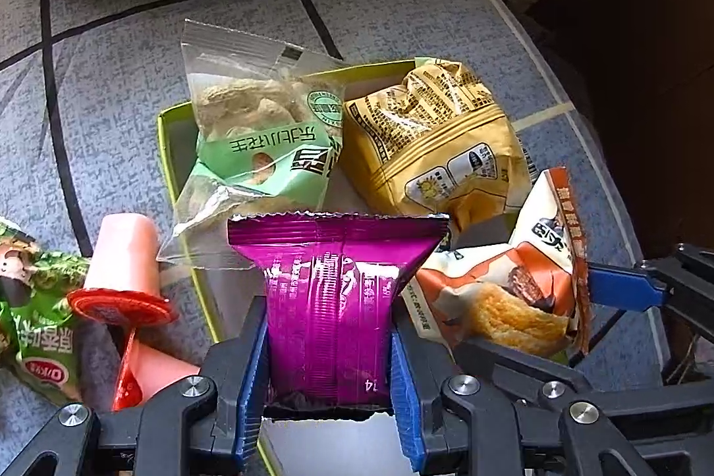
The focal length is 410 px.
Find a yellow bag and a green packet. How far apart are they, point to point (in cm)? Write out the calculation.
Yellow bag: at (430, 143), depth: about 15.7 cm
Green packet: at (27, 282), depth: about 13.6 cm
Offset in the image plane: about 17.7 cm
Depth offset = 15.7 - 13.6 = 2.1 cm
Total distance = sqrt(offset in the image plane^2 + depth offset^2) = sqrt(17.7^2 + 2.1^2) = 17.8 cm
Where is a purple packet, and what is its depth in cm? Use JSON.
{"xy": [334, 270], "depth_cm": 10.5}
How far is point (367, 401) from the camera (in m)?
0.097
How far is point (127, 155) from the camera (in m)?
0.186
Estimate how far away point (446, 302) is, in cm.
13.9
